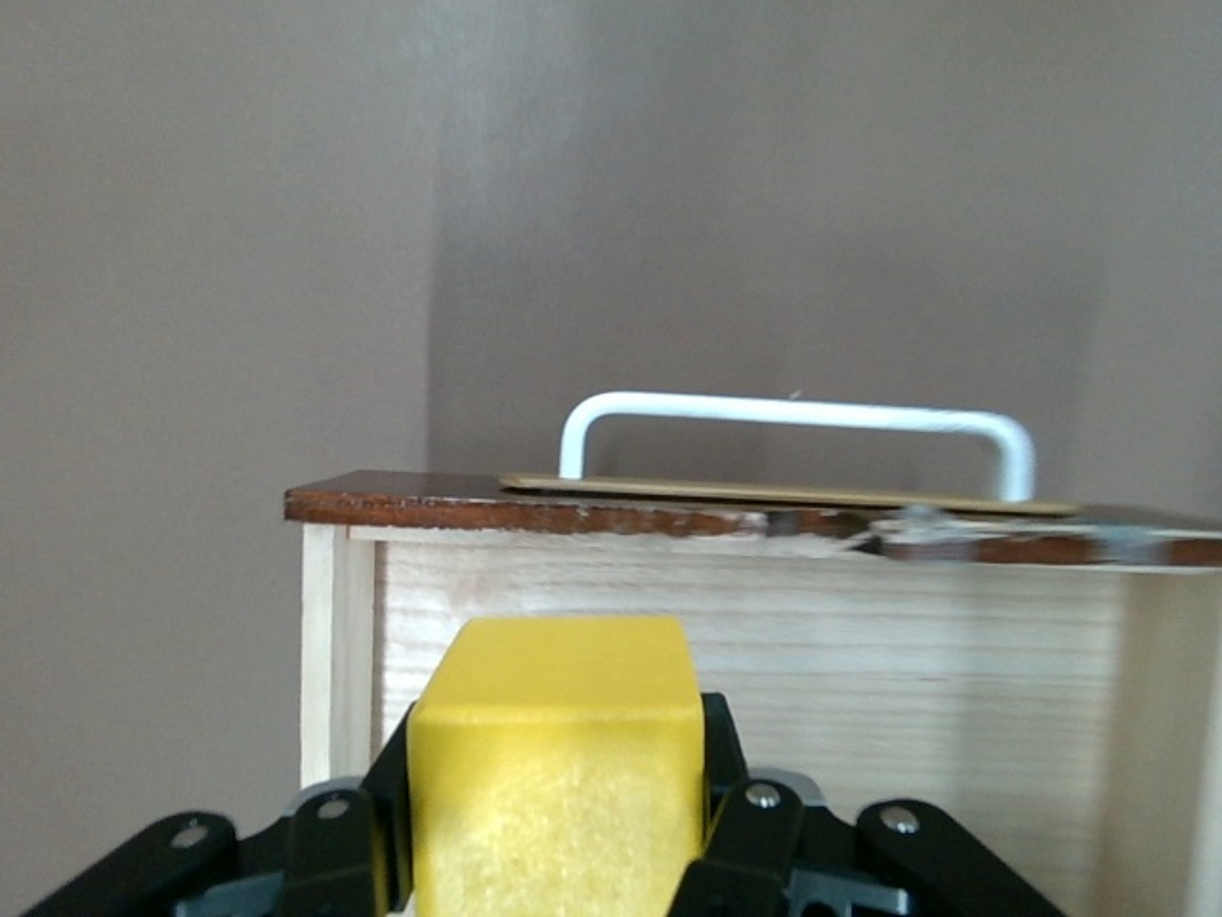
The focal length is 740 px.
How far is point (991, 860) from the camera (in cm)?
9.8
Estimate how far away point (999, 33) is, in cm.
35.7
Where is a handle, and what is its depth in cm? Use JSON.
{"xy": [1016, 453], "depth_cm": 25.2}
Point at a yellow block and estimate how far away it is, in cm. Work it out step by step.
Location: (558, 726)
Opposite edges: (409, 767), (701, 767)
Size in the image = 701 - 409 = 292 px
Physical size ~ 4.8 cm
Depth = focal length * physical size / size in the image = 740 * 4.8 / 292 = 12.2 cm
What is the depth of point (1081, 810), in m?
0.303
